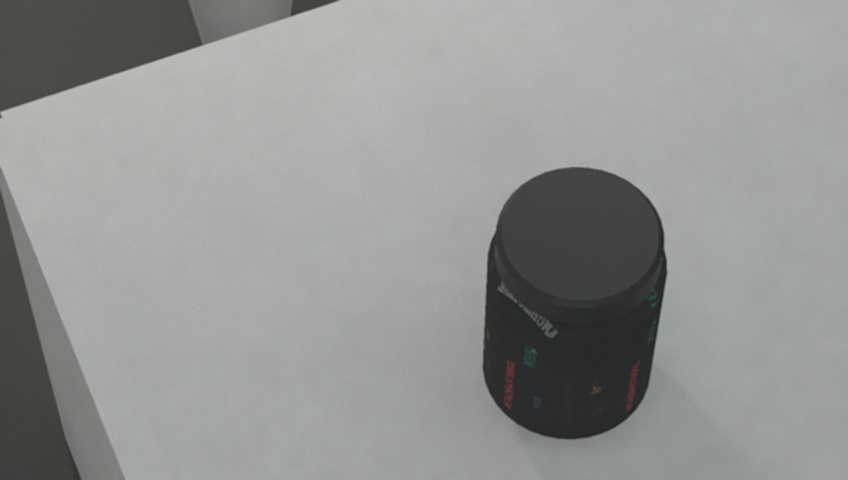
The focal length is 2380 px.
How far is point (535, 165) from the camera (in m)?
0.962
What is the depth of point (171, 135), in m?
0.970
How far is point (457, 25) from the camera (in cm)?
100.1
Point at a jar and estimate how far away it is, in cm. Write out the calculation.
Location: (573, 302)
Edge pixels: (486, 299), (661, 307)
Span in the image = √((661 − 486)² + (307 − 299)²) = 175 px
True span ≈ 6.2 cm
Depth = focal length × true span ÷ span in the image = 2380 × 6.2 ÷ 175 = 84.3 cm
